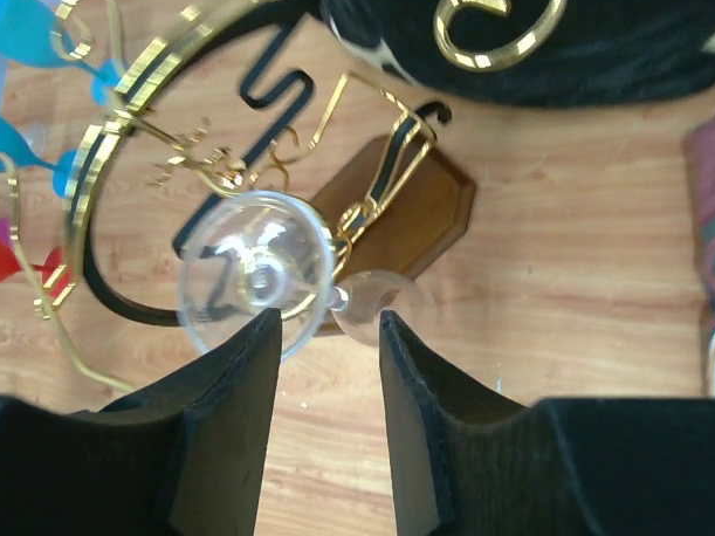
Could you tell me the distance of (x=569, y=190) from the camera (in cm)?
40.2

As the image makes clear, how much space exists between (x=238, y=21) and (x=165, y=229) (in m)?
0.412

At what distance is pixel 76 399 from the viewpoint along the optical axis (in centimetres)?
58.0

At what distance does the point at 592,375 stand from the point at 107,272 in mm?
575

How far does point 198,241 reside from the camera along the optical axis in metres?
0.180

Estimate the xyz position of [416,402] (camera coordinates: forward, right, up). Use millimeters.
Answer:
(76, 10, -22)

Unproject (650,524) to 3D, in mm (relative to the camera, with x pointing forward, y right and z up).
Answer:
(30, 19, -17)

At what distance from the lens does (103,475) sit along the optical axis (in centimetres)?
4.7

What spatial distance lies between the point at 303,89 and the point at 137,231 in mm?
413

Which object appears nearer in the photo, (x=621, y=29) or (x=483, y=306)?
(x=621, y=29)

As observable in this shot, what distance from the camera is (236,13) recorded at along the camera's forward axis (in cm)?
20.4

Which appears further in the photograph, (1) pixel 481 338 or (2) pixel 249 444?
(1) pixel 481 338

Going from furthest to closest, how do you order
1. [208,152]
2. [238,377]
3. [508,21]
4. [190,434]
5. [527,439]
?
[208,152], [508,21], [238,377], [190,434], [527,439]

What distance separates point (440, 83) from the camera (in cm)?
36.4

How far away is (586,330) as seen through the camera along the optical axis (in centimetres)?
38.2

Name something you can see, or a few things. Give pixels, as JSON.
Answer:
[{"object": "glass", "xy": [255, 272]}]

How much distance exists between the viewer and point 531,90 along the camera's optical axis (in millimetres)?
331

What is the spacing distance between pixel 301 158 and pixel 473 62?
0.353 m
